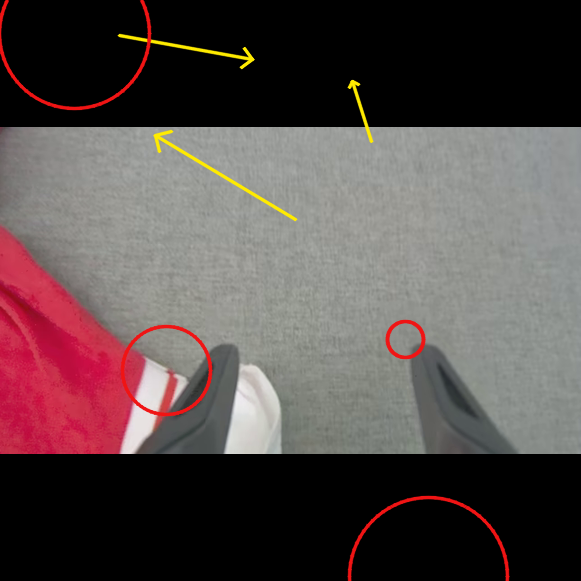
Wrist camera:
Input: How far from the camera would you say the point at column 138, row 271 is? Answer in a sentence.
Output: Its depth is about 19.9cm.
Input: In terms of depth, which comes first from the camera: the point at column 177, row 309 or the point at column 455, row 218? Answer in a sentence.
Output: The point at column 177, row 309 sits closer.
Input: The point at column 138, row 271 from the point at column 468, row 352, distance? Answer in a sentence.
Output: I get 15.4cm.
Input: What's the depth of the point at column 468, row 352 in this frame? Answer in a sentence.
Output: That's 19.9cm.
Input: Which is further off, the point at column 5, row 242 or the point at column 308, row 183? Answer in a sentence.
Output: That would be the point at column 308, row 183.
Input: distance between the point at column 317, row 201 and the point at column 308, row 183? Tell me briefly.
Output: Approximately 1.2cm.
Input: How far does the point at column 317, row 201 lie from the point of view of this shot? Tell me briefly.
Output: Roughly 22.6cm from the viewpoint.
